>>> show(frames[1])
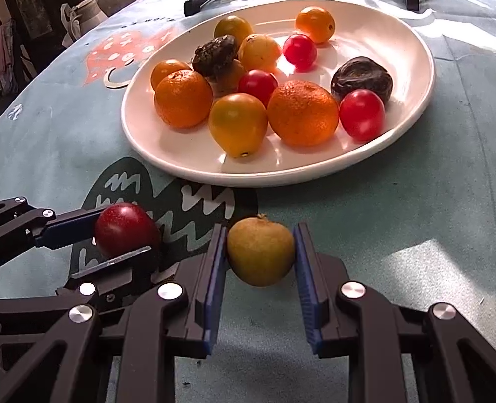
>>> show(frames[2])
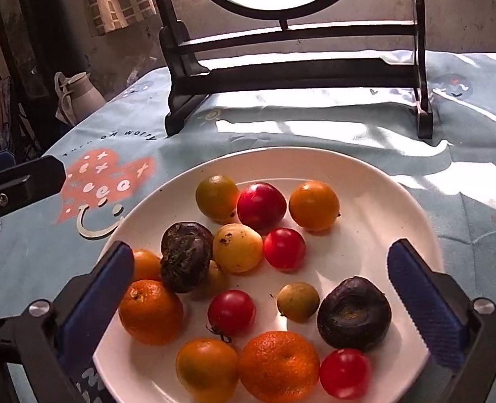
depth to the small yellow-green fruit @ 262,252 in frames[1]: 0.109 m
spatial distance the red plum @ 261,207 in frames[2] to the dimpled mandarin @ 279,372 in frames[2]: 0.127 m
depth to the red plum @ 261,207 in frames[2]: 0.233 m
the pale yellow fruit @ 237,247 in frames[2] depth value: 0.210 m
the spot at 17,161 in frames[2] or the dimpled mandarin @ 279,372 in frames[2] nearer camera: the dimpled mandarin @ 279,372 in frames[2]
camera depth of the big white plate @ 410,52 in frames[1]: 0.199 m
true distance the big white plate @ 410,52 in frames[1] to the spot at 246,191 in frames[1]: 0.174 m
